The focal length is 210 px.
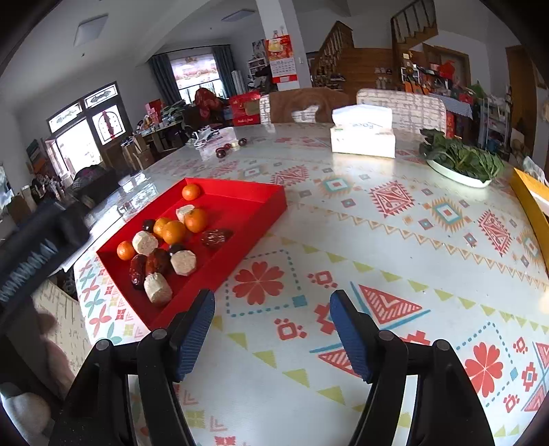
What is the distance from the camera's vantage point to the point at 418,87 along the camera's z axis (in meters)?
1.510

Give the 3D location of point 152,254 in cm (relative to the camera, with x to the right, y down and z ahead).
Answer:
(-14.6, 2.1, 23.0)

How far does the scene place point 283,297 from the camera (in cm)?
19.1

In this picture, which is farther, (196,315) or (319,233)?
(319,233)

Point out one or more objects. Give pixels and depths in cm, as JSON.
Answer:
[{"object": "red tray", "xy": [240, 199], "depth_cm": 33.7}, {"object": "tissue box", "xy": [362, 136], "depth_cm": 36.4}]

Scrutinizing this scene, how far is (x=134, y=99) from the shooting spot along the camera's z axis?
3.482 meters

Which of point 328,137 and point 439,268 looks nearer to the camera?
point 439,268

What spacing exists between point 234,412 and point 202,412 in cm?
2.7

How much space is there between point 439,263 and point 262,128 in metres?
0.768

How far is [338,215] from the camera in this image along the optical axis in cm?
26.4

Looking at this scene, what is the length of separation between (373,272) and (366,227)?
69 millimetres

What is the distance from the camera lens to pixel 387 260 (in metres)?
0.194

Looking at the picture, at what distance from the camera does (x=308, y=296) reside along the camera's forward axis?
186 mm

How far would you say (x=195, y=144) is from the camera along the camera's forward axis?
766 mm

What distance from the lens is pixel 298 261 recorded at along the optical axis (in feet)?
0.722

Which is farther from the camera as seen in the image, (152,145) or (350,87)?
(152,145)

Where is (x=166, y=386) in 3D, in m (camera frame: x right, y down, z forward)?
(-0.032, 0.046, 0.047)

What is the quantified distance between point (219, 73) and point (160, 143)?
11.846 ft
